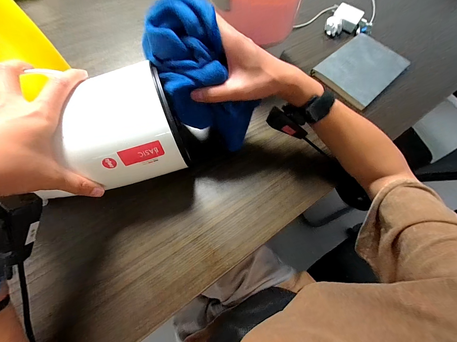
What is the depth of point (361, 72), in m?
0.479
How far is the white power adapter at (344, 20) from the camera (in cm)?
54.4
